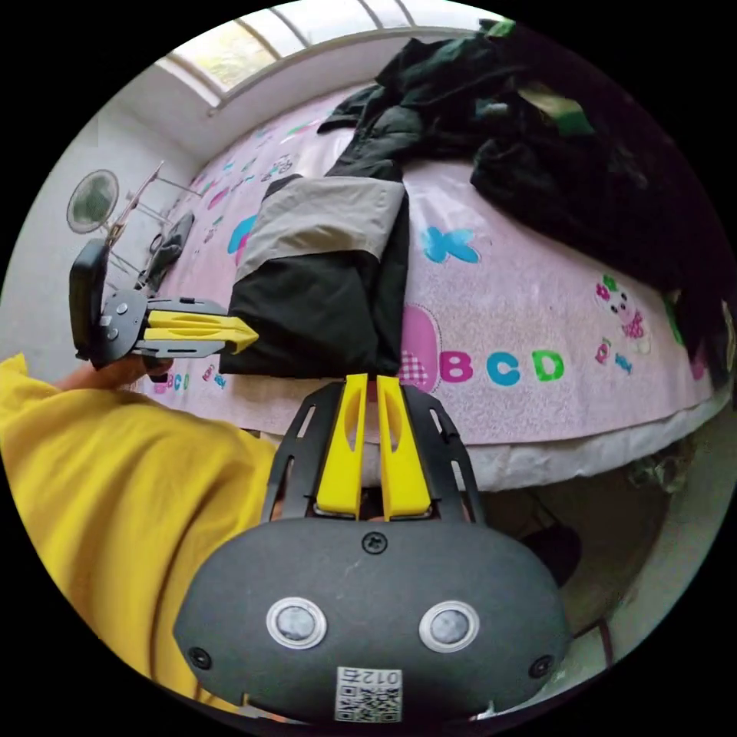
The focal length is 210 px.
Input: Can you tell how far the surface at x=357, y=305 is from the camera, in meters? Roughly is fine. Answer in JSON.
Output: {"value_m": 0.21}
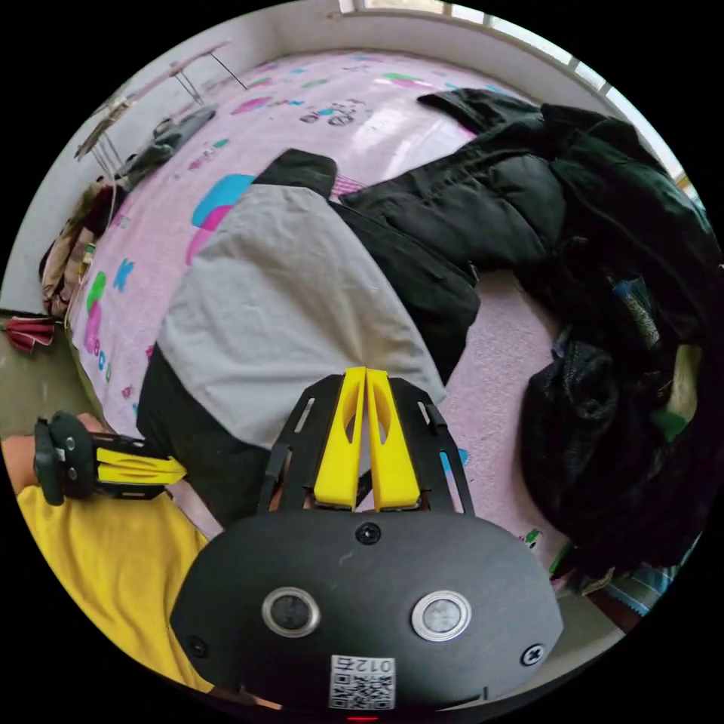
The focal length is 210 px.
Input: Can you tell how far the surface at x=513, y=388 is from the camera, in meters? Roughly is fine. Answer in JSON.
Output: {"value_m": 0.20}
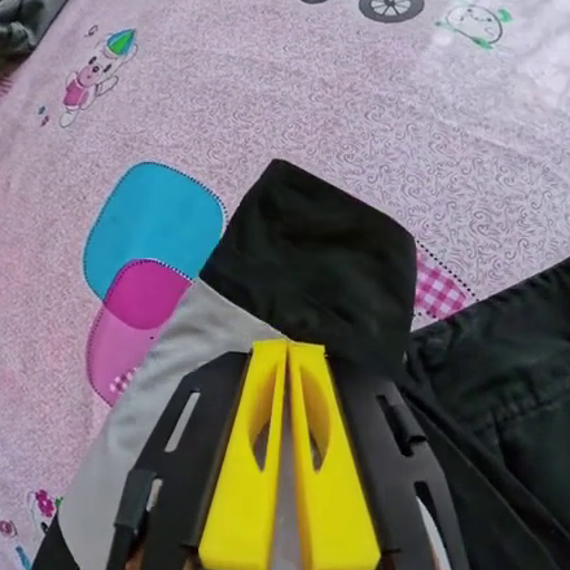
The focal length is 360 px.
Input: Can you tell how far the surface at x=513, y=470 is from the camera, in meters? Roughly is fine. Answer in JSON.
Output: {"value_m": 0.13}
